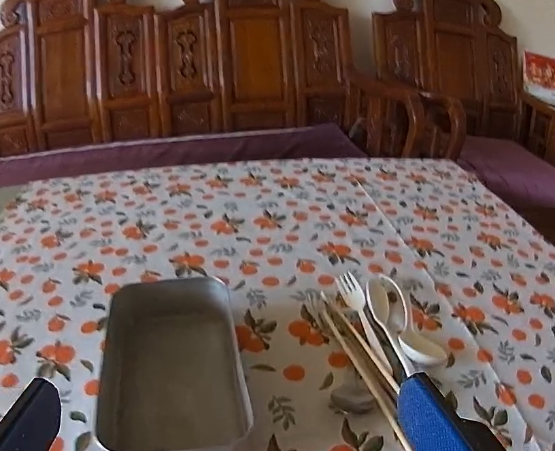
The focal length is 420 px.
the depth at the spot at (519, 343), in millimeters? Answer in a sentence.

It's 424 mm away.

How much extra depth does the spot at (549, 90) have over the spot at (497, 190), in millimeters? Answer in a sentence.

The spot at (549, 90) is 486 mm farther back.

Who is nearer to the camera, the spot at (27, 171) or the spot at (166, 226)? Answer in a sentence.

I'd say the spot at (166, 226).

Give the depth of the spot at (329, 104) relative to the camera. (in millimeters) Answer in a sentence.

Its depth is about 1487 mm.

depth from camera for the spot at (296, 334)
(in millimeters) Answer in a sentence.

The depth is 436 mm.

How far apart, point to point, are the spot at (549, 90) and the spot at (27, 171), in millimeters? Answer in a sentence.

They're about 2130 mm apart.

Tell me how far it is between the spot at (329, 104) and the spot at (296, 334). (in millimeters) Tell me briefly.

Just about 1204 mm.

